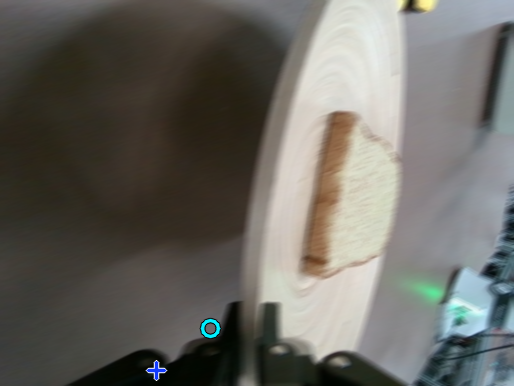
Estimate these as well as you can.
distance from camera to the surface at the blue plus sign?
0.109 metres

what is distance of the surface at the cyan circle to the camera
0.312 metres

